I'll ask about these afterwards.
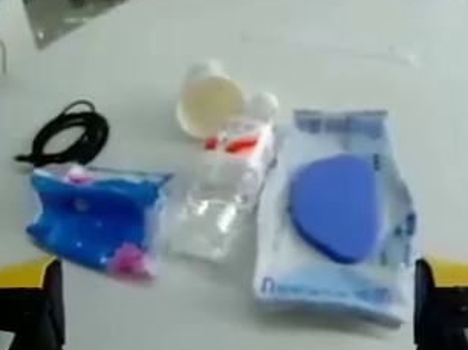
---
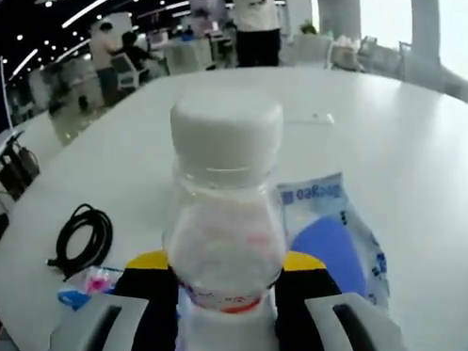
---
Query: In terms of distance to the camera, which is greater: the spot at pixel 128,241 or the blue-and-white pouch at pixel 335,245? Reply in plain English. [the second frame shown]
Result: The spot at pixel 128,241.
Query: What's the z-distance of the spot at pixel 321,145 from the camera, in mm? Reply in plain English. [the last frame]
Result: About 325mm from the camera.
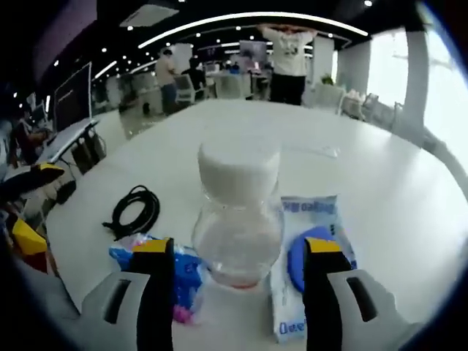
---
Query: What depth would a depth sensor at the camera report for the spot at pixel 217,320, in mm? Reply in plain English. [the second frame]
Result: I'd say 145mm.
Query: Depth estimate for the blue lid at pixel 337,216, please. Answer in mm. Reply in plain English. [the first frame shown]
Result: The depth is 246mm.
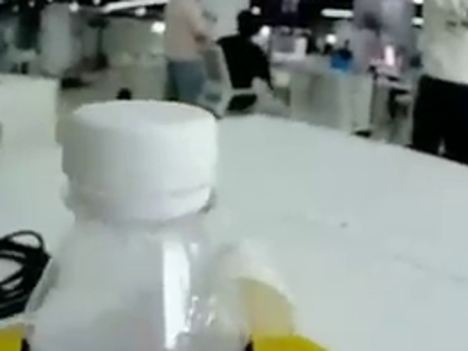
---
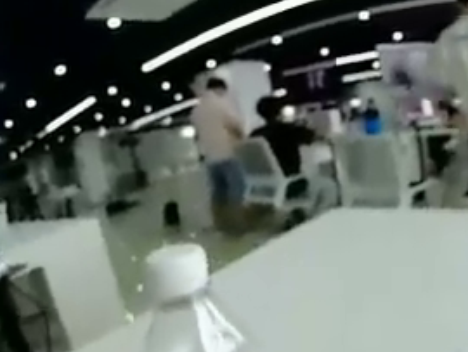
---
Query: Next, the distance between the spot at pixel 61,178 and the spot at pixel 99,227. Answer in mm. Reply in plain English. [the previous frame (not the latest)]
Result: 477mm or so.
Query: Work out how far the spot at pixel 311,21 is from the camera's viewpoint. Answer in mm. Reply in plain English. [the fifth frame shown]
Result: Close to 4705mm.
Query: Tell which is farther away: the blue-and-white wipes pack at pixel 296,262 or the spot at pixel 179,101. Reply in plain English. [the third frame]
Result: It would be the spot at pixel 179,101.
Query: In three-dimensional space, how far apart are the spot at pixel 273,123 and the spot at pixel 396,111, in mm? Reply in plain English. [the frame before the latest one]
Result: Roughly 2239mm in a straight line.
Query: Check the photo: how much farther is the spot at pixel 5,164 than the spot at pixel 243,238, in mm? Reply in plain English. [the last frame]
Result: Roughly 731mm farther from the camera.
